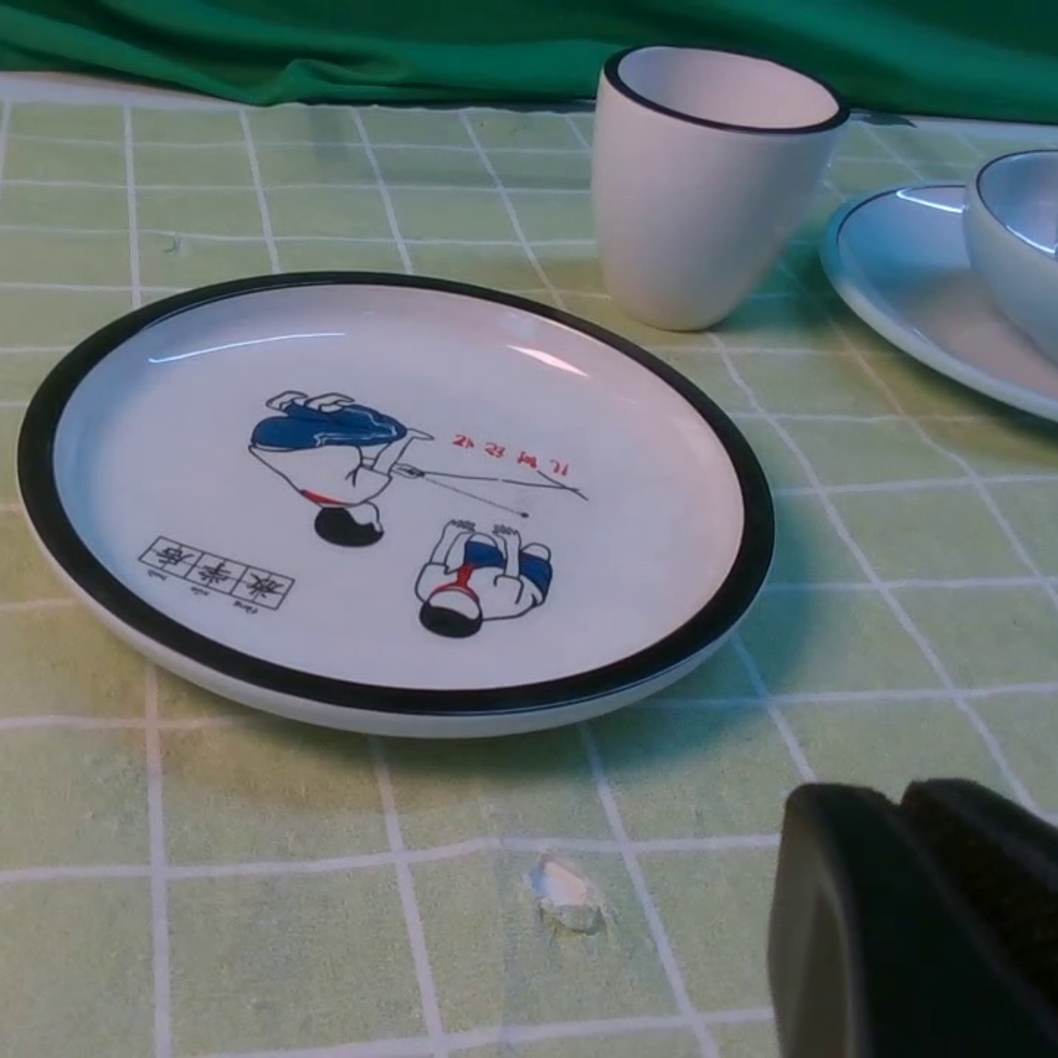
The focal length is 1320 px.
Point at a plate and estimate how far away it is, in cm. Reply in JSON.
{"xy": [394, 501], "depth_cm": 34.7}
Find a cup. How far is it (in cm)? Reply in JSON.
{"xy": [739, 166], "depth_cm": 39.2}
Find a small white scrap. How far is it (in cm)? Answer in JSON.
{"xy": [570, 901], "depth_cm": 26.0}
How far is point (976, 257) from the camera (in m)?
0.43
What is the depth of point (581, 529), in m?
0.34
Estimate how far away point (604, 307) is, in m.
0.46
